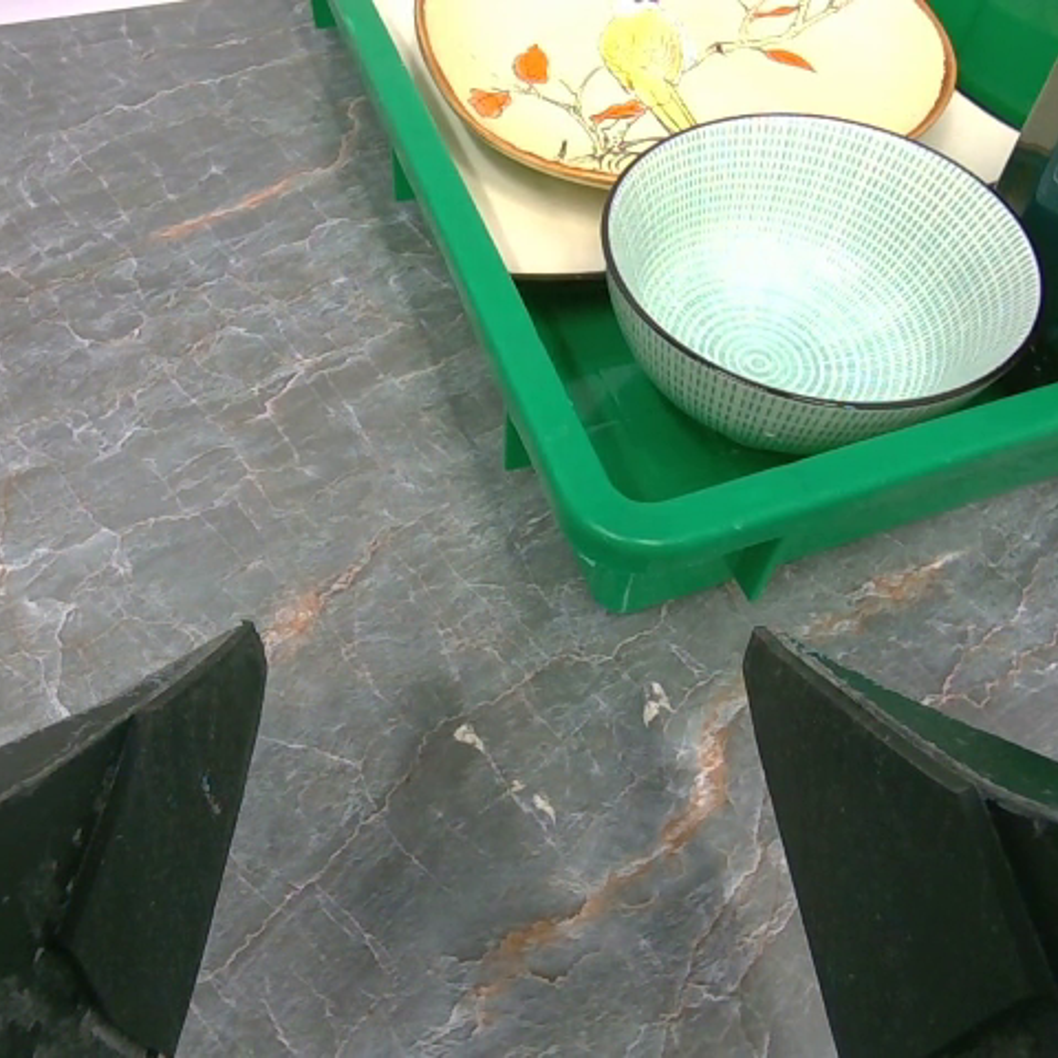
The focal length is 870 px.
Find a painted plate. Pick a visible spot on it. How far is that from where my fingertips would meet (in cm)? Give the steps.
Where the fingertips would meet: at (504, 651), depth ≈ 14.9 cm
Painted plate: at (675, 67), depth ≈ 32.9 cm
Ahead = object depth − fingertip depth = 32.9 − 14.9 = 18.0 cm
Right of the fingertips ≈ 6.3 cm
Down from the fingertips ≈ -19.9 cm
Straight-line distance = √(ahead² + right² + down²) = √(18.0² + 6.3² + (-19.9)²) = 27.6 cm
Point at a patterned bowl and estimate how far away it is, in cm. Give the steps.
Pixel: (818, 276)
Edges: (619, 325), (1015, 219)
Span in the image = √((1015 − 619)² + (325 − 219)²) = 410 px
Real span ≈ 11.0 cm
Depth = focal length × real span ÷ span in the image = 870 × 11.0 ÷ 410 = 23.3 cm
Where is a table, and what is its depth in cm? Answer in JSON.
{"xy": [503, 816], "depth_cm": 20.3}
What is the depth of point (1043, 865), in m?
0.07
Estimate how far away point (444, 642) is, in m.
0.23
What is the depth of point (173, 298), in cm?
29.3
